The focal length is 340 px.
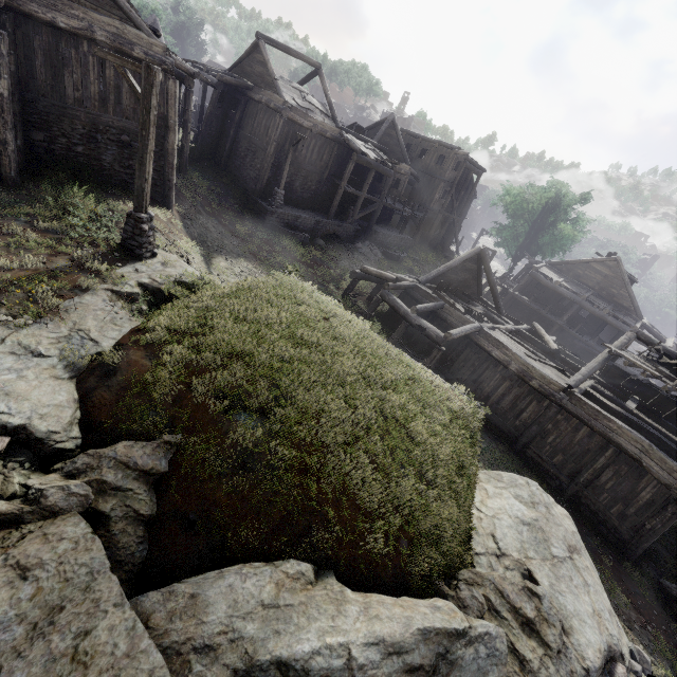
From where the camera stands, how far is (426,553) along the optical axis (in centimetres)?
628

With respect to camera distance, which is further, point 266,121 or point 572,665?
point 266,121

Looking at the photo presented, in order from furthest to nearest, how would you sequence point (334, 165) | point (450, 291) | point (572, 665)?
point (334, 165) → point (450, 291) → point (572, 665)

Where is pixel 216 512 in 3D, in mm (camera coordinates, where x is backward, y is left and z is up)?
(-5598, 2020, -2878)

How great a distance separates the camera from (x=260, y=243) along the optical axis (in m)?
20.6

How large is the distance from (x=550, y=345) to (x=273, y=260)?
17.2m

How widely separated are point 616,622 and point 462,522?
6349 mm

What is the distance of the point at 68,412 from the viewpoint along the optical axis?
5895 millimetres

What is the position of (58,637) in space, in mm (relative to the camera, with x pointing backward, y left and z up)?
(-3609, 2983, -3186)

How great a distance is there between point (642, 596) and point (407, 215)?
2773cm

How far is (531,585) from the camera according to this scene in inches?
270

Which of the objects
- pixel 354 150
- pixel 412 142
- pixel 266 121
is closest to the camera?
pixel 266 121

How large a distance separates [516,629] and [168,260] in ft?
41.1

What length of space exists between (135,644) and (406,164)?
34417 mm

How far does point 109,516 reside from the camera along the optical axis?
507 centimetres

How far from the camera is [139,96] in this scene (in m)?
8.39

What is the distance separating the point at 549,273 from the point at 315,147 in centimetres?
2241

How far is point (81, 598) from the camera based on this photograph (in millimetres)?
3916

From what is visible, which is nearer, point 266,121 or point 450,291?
point 450,291

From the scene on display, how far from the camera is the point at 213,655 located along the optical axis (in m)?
4.07

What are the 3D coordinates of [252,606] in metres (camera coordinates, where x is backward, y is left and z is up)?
(-4.57, 1.16, -3.62)

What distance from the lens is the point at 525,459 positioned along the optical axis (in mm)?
15117

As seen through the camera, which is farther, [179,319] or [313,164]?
[313,164]
